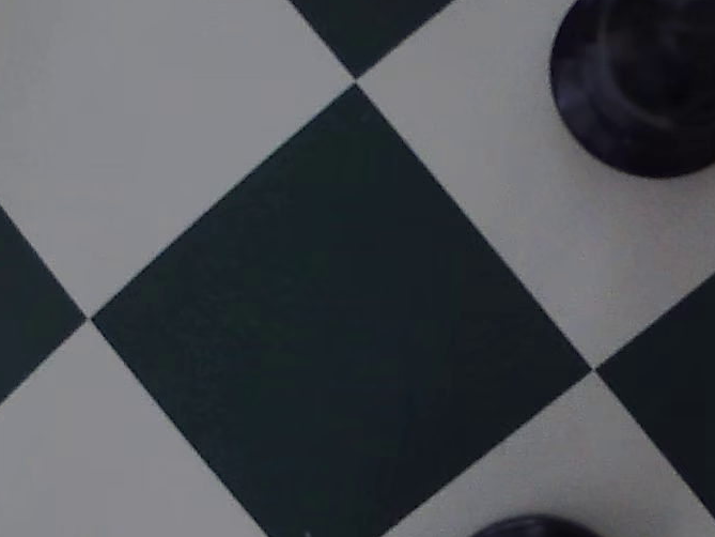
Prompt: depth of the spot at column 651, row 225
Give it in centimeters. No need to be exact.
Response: 12

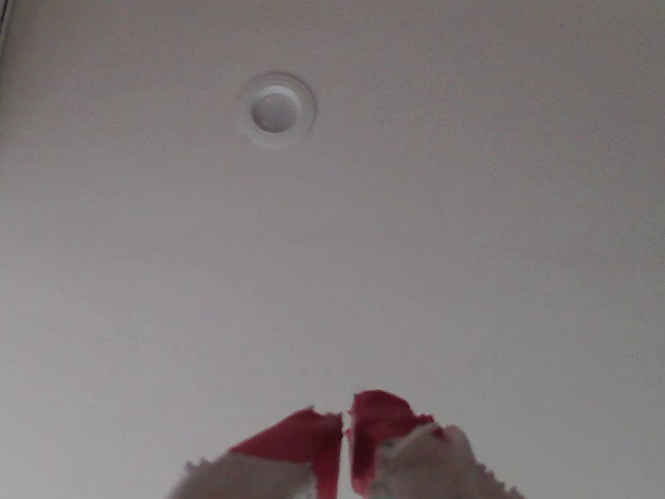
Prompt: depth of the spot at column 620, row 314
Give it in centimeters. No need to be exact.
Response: 61

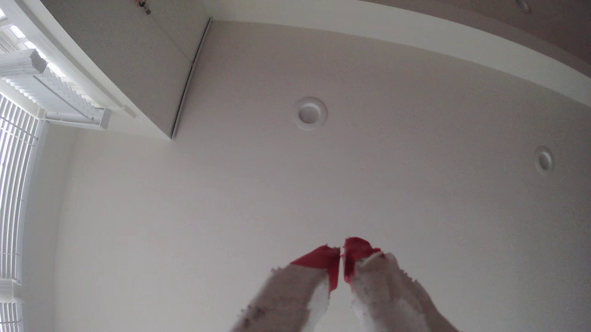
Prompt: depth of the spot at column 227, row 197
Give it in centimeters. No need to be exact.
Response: 74

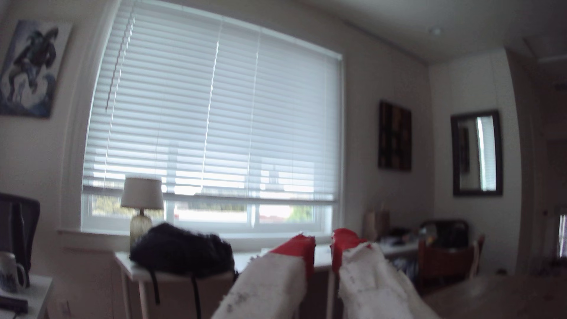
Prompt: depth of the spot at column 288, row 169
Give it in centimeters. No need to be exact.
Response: 195

